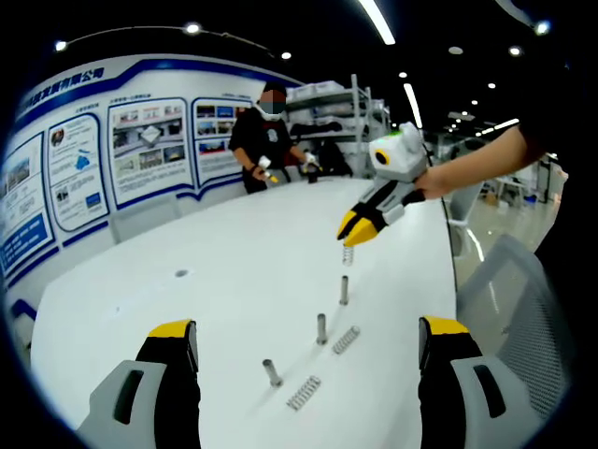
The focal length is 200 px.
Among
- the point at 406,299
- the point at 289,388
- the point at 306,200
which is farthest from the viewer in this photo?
the point at 306,200

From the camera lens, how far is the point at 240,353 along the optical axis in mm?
244

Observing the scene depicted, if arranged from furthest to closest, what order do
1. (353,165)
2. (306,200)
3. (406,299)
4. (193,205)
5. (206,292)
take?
1. (353,165)
2. (193,205)
3. (306,200)
4. (206,292)
5. (406,299)

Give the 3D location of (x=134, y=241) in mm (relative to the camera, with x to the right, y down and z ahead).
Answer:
(-787, 58, 663)

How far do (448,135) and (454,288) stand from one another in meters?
5.473

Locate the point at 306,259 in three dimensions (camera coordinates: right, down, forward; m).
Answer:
(0.006, 0.076, 0.491)

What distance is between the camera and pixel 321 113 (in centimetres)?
321.2

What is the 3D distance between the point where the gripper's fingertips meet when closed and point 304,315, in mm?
221

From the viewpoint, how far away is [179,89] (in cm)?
148.1

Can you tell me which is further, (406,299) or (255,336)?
(406,299)

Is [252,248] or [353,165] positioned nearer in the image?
[252,248]

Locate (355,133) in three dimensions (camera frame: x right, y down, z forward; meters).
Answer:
(0.587, -1.100, 2.035)

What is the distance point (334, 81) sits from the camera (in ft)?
6.954

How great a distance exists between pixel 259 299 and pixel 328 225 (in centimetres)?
40.1

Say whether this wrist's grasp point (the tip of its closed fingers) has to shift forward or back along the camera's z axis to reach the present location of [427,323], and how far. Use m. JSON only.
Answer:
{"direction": "back", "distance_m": 0.033}

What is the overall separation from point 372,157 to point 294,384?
0.345 m

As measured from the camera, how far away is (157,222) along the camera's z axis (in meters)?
0.838

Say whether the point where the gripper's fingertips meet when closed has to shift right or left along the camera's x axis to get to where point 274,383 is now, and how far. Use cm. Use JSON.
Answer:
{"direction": "left", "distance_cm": 4.1}

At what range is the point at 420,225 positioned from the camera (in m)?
0.638

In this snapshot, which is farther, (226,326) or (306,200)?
(306,200)

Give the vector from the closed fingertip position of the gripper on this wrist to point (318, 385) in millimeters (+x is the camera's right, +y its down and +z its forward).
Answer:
(14, 140, 77)

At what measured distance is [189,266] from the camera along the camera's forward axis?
1.568 feet

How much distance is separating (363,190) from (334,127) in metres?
1.431

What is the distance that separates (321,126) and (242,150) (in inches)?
55.87

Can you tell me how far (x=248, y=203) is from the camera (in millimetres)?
1089

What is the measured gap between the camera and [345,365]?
8.67 inches

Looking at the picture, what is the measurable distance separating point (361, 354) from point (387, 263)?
260 millimetres
